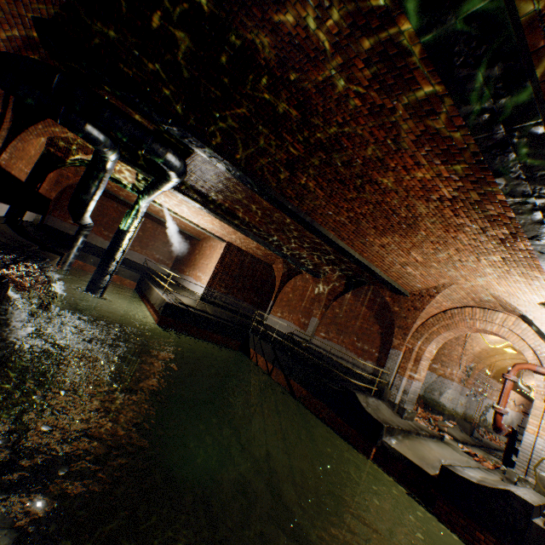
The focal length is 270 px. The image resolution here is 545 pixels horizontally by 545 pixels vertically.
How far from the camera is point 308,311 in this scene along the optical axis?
634 inches

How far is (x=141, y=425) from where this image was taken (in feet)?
38.1

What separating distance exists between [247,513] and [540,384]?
32.5 ft

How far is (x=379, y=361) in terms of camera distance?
11.6 m

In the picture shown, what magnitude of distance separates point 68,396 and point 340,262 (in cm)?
1284

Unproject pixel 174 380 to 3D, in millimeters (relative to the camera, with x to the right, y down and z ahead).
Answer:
(-5005, 5482, 13867)

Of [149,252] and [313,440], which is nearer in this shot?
[313,440]

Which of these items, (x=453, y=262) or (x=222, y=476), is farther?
(x=222, y=476)

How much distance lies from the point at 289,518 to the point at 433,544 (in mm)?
4594

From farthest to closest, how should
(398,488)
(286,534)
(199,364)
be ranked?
(199,364) → (286,534) → (398,488)

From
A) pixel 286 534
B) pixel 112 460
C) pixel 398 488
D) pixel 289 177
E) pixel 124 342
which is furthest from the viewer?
pixel 124 342

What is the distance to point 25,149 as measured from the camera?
31.9 ft

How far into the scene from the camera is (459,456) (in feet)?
29.9

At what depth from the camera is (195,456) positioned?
11.3 m

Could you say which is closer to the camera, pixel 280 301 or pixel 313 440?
pixel 313 440

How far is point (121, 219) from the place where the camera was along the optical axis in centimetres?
2238

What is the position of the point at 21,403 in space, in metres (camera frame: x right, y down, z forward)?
(-8.92, 4.65, 9.70)

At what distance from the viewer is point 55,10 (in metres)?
4.15

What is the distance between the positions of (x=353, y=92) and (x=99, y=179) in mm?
8248

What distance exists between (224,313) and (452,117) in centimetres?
1519

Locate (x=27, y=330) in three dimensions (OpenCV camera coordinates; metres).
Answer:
(-12.76, 3.04, 14.20)

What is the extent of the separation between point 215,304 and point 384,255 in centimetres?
1127

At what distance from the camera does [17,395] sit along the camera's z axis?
9789 millimetres
